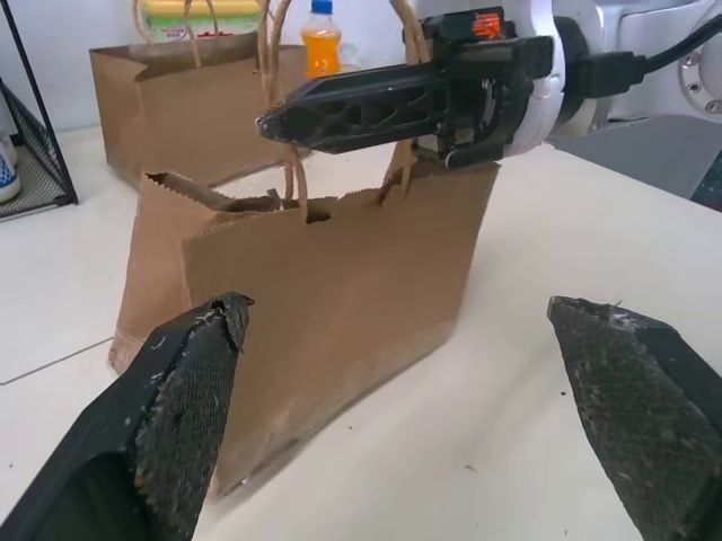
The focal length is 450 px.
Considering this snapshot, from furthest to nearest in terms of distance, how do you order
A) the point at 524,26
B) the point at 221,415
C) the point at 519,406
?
the point at 519,406
the point at 524,26
the point at 221,415

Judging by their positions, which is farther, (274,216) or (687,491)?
(274,216)

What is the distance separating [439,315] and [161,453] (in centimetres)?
25.0

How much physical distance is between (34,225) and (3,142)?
5.17 inches

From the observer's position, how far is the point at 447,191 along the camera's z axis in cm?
23.3

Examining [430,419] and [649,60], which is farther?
[430,419]

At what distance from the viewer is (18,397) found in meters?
0.271

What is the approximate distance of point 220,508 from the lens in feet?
0.748

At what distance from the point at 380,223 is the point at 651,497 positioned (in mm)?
159

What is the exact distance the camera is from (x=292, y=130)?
14.2 centimetres

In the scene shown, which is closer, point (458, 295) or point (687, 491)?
point (687, 491)

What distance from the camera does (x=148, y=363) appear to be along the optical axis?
0.069m

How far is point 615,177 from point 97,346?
1.994ft

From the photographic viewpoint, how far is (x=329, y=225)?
0.629 feet

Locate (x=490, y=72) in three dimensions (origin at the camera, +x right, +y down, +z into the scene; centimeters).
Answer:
(4.6, -7.1, 15.5)

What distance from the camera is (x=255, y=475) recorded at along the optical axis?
9.53 inches

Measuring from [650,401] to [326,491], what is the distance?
206mm

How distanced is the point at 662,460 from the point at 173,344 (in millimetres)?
79

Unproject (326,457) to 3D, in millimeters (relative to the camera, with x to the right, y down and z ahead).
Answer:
(-20, 105, 253)

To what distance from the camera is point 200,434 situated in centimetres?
7.4

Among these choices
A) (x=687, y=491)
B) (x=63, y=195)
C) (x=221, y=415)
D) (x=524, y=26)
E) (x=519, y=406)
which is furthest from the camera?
(x=63, y=195)

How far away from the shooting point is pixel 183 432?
6.9cm

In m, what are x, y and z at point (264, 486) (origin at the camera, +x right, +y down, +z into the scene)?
(-0.052, 0.115, 0.238)
